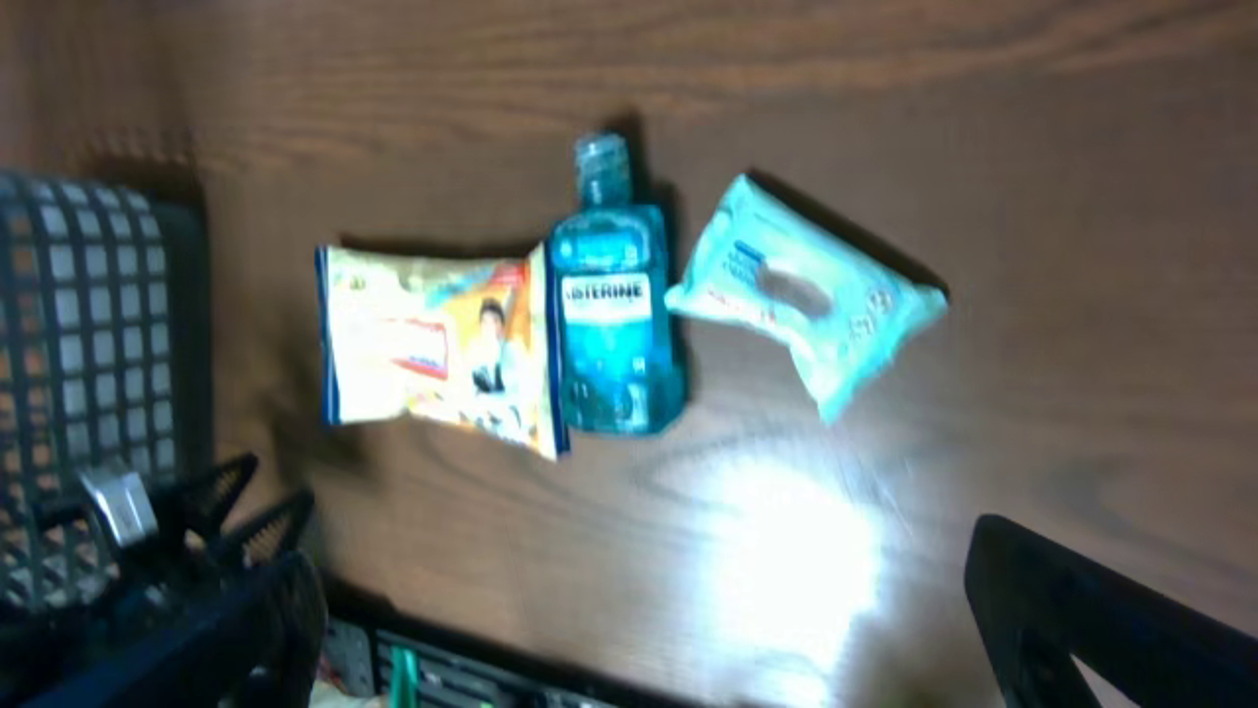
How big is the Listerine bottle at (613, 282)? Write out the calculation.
Physical span ~ 17.3 cm
Opposite edges: (601, 134), (626, 433)
Span in pixels = sqrt((626 - 601)**2 + (433 - 134)**2) = 300 px
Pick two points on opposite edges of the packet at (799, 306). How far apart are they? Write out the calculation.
Physical span ~ 11.6 cm
Opposite edges: (696, 245), (891, 361)
Span in pixels = sqrt((891 - 696)**2 + (361 - 245)**2) = 227 px
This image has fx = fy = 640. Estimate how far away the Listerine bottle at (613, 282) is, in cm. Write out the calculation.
Distance from the camera = focal length * physical span / span in pixels = 640 * 17.3 / 300 = 36.9 cm
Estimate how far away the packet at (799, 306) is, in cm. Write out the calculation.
Distance from the camera = focal length * physical span / span in pixels = 640 * 11.6 / 227 = 32.7 cm
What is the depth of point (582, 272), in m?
0.371
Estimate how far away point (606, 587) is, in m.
0.445
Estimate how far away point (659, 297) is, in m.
0.368
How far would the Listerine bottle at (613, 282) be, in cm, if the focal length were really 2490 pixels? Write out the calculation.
Distance from the camera = focal length * physical span / span in pixels = 2490 * 17.3 / 300 = 143.6 cm
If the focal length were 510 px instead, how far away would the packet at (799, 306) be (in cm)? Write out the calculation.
Distance from the camera = focal length * physical span / span in pixels = 510 * 11.6 / 227 = 26.1 cm
